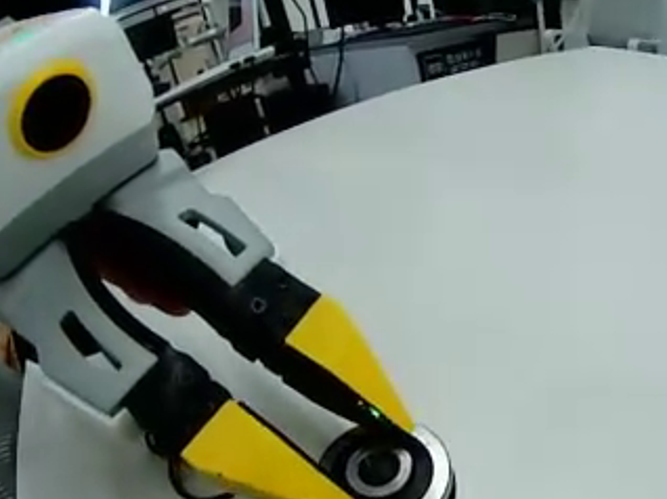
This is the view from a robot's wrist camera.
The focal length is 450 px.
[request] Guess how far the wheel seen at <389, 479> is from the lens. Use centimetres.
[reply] About 11.1 cm.
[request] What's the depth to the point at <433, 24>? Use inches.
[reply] About 85.8 in.
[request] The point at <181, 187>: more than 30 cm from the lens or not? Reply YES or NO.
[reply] NO.
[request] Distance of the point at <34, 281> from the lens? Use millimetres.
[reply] About 110 mm.
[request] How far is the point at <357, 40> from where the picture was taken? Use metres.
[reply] About 2.172 m.
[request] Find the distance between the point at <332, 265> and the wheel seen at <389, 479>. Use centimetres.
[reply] About 16.0 cm.
